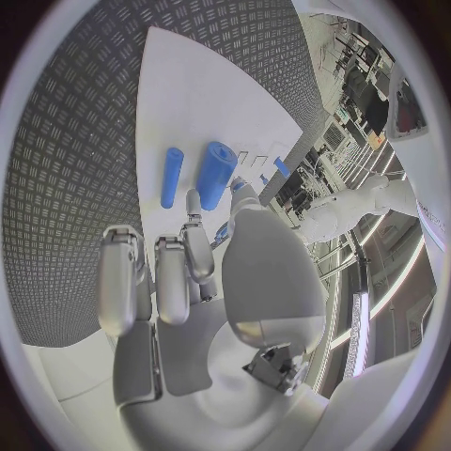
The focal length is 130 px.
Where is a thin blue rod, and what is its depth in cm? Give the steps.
Position in the image: (171, 177)
Edge pixels: (164, 208), (176, 149)
Apparent size = √((176 − 164)² + (208 − 149)²) = 60 px
Real size ≈ 4.9 cm
Depth = focal length × real size / apparent size = 130 × 4.9 / 60 = 10.6 cm
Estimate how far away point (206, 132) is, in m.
0.11
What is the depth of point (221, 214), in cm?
30.2
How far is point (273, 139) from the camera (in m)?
0.20
